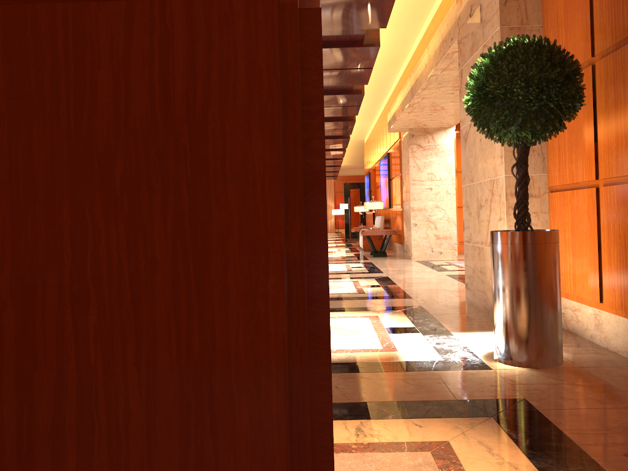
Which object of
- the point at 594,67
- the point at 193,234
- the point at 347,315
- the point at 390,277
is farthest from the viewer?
the point at 390,277

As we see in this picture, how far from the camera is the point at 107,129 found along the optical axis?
1.87ft

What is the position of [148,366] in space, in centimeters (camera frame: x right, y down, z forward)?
(-17, 16, 57)

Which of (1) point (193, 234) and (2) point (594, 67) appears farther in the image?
(2) point (594, 67)

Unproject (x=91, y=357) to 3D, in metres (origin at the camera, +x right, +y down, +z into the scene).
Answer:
(-0.23, 0.15, 0.57)

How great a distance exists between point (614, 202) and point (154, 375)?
11.2ft

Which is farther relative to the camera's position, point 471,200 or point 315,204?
point 471,200

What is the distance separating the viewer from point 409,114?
32.1 ft

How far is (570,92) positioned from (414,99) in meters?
5.64

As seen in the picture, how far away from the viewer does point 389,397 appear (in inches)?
106

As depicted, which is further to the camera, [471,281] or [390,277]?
[390,277]

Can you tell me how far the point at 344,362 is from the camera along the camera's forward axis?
335 centimetres

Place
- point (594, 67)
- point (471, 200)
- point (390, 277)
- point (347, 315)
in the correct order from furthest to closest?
point (390, 277) → point (471, 200) → point (347, 315) → point (594, 67)

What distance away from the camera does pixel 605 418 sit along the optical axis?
2.33m

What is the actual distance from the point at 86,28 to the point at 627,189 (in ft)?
10.9

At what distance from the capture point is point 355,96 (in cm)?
1067

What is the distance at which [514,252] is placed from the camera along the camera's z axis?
3149 mm

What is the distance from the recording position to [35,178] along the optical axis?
0.57m

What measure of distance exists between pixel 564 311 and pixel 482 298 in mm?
961

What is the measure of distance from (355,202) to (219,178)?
35.4 metres

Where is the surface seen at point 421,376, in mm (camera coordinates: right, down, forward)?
(596, 903, 3008)

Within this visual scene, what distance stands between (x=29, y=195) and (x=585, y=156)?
148 inches

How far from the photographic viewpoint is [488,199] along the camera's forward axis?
4.77 metres
